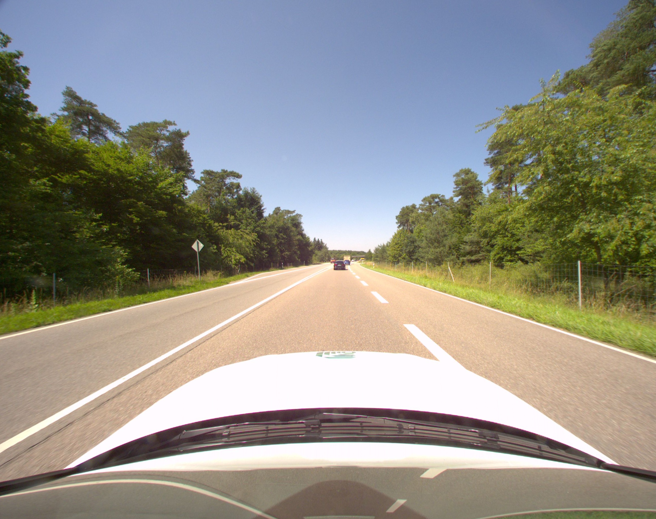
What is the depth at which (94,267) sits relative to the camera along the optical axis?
12457 millimetres

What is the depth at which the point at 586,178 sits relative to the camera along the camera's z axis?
315 inches

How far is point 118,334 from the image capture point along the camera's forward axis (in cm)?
505

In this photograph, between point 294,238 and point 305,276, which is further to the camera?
point 294,238

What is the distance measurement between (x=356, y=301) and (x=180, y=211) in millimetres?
19478

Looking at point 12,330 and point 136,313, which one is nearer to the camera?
point 12,330

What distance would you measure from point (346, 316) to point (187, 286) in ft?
34.3

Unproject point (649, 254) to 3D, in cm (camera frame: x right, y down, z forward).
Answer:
(956, -11, 740)

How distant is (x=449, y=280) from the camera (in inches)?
681

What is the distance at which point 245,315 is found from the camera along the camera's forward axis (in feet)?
22.1

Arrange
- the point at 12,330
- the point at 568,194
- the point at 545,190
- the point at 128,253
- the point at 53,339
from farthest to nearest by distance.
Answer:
the point at 128,253
the point at 568,194
the point at 545,190
the point at 12,330
the point at 53,339

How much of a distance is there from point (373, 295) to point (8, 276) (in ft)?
46.3

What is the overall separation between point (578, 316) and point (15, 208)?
1934 centimetres

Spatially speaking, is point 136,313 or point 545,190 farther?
point 545,190

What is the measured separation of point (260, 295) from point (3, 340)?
6727 millimetres

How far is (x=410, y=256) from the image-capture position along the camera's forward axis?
142 feet

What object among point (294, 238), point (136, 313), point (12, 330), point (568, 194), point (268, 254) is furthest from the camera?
point (294, 238)

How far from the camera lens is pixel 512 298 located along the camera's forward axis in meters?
9.04

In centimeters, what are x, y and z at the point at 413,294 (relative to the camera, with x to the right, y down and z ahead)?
(350, 158, 1067)

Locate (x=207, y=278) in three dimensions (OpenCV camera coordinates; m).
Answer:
(-9.59, 1.55, 18.78)

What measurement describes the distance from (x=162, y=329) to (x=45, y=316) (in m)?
3.71

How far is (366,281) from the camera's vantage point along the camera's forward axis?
16699mm

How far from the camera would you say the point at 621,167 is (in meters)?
7.54
